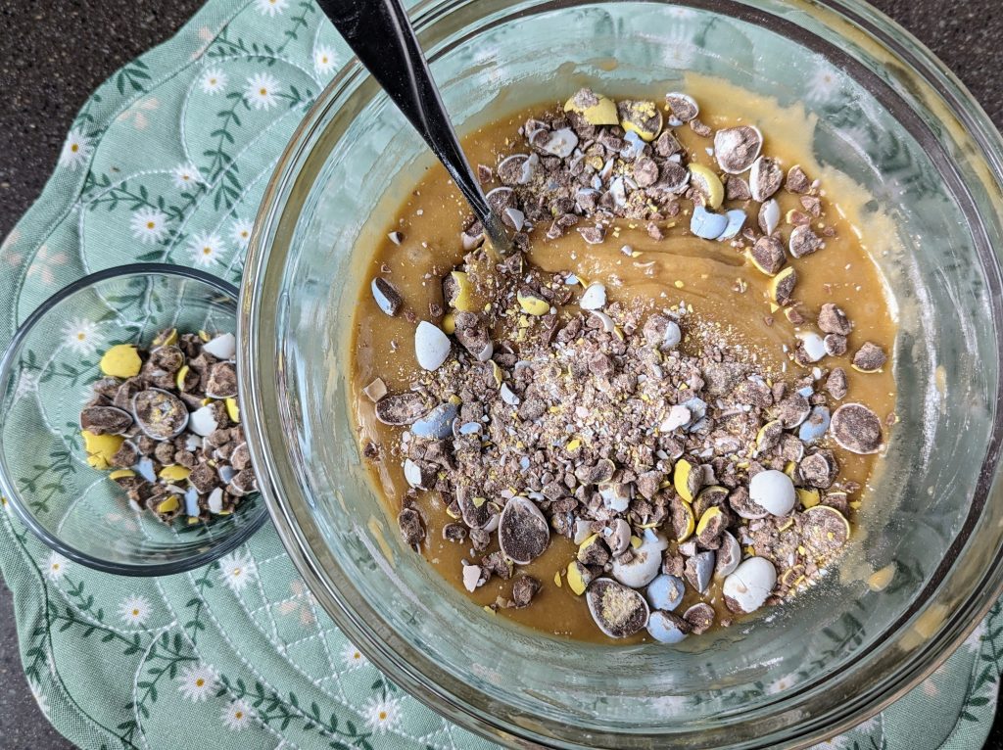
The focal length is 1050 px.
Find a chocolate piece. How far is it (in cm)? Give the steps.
Location: (616, 608)
Endpoints: (589, 585), (641, 629)
Span in the image = sqrt((641 - 589)**2 + (629 - 585)**2) = 68 px
Actual span ~ 2.2 cm
Distance from the camera = focal length * actual span / span in the image = 1050 * 2.2 / 68 = 34.0 cm
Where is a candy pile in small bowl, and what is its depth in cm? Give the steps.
Location: (170, 426)
Endpoints: (153, 340), (197, 523)
Span in the image = sqrt((197 - 153)**2 + (523 - 340)**2) = 188 px
Actual span ~ 7.0 cm
Distance from the camera = focal length * actual span / span in the image = 1050 * 7.0 / 188 = 39.1 cm
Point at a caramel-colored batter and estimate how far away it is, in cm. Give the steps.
Location: (625, 279)
Endpoints: (352, 395), (866, 251)
Span in the image = sqrt((866 - 352)**2 + (395 - 251)**2) = 534 px
Actual span ~ 17.8 cm
Distance from the camera = focal length * actual span / span in the image = 1050 * 17.8 / 534 = 35.0 cm
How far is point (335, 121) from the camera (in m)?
0.327
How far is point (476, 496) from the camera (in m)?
0.348
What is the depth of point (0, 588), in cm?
40.4
